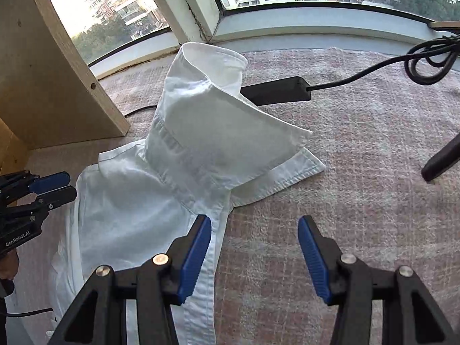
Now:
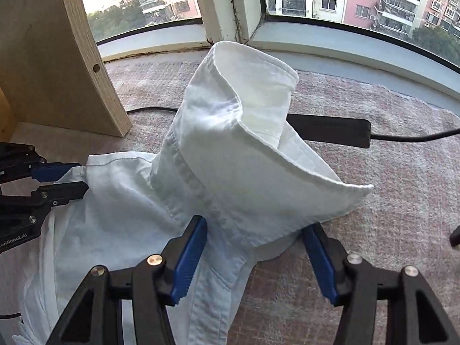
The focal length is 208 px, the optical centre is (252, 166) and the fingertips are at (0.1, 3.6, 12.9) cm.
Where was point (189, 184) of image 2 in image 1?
[173, 149]
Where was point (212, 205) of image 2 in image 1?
[192, 163]
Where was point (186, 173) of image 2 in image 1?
[170, 141]
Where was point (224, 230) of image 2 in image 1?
[204, 183]
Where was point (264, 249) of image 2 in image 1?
[237, 196]
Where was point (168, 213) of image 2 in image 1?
[160, 179]
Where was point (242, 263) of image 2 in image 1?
[220, 209]
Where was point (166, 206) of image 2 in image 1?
[158, 174]
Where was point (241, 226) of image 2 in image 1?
[217, 175]
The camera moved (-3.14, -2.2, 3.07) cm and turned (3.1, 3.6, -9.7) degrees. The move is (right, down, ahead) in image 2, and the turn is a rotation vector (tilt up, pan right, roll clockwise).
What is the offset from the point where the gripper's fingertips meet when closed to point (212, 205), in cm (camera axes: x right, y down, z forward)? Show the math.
In image 1: (192, 163)
Lens distortion: small
With the camera's turn undone = (192, 163) rotated by (-3.1, -3.6, 9.7) degrees = (178, 163)
Shift in y = 163 - 205 = -42 px
Pixels from centre = 163 - 166 = -3 px
Depth = (focal length · move down - pixels from centre · move ahead) / shift = (208 · (-2.2) - (-3) · 3.07) / (-42) = (-457.6 - (-9.21)) / (-42) = -448.39 / (-42) = 10.7 cm
Right of the camera = (x - centre x) · depth / focal length = (212 - 252) · 10.7 / 208 = -2.1 cm
Down from the camera = (y - centre y) · depth / focal length = (205 - 166) · 10.7 / 208 = 2.0 cm
Offset = (right, down, depth) - fingertips = (-2.1, 2.0, 10.7) - (0.1, 3.6, 12.9) = (-2.2, -1.6, -2.2) cm
Between the fingers? no
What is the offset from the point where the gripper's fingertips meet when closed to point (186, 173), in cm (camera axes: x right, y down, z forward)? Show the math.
In image 1: (170, 141)
Lens distortion: too large to triangulate
Depth ≈ 11.4 cm
Right of the camera = (x - centre x) · depth / focal length = (186 - 252) · 11.4 / 208 = -3.6 cm
Down from the camera = (y - centre y) · depth / focal length = (173 - 166) · 11.4 / 208 = 0.4 cm
Offset = (right, down, depth) - fingertips = (-3.6, 0.4, 11.4) - (0.1, 3.6, 12.9) = (-3.7, -3.2, -1.5) cm
Between the fingers? no
